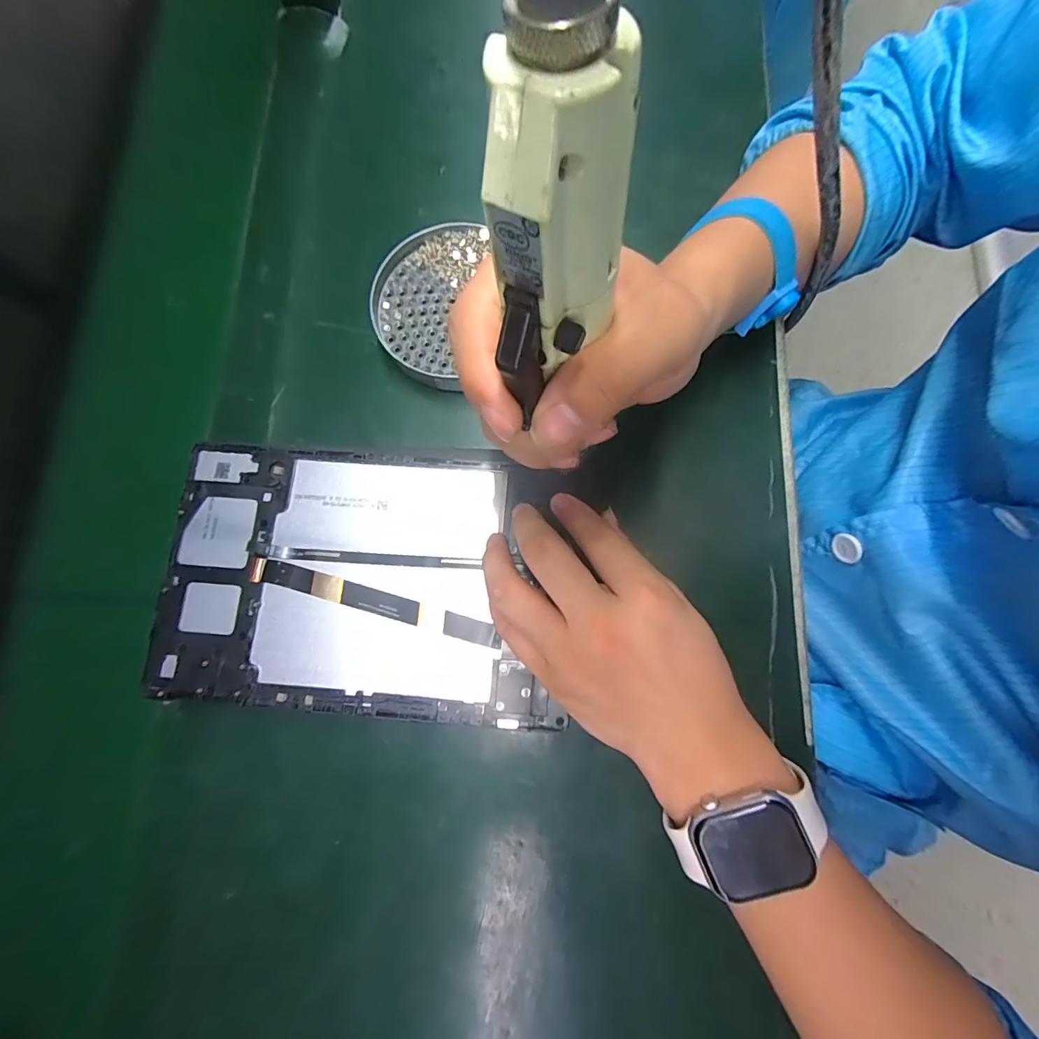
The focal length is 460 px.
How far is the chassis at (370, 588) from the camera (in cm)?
27.0
